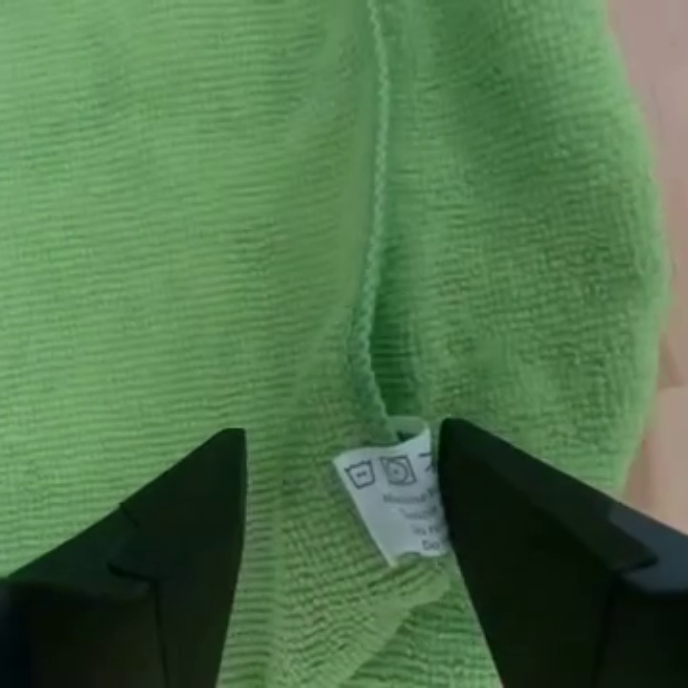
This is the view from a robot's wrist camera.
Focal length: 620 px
Please give the horizontal and the vertical move that line up the jaws with the white label at (396, 501).
Answer: right 9 mm / down 7 mm
How far does the camera sit from the white label at (396, 501)?
(a) 28 mm (b) 55 mm (c) 109 mm
Answer: c
